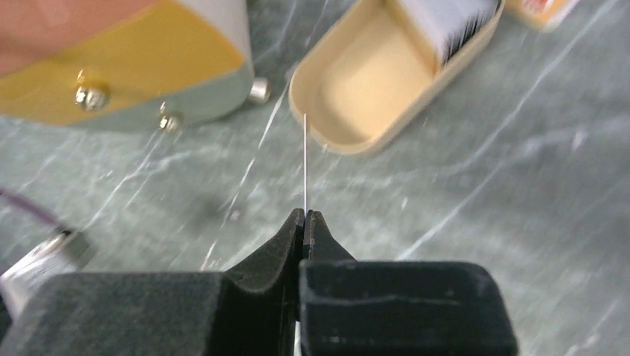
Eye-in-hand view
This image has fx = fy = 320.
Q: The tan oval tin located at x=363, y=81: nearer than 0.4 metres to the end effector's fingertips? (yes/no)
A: yes
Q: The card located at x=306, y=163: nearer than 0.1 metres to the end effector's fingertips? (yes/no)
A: no
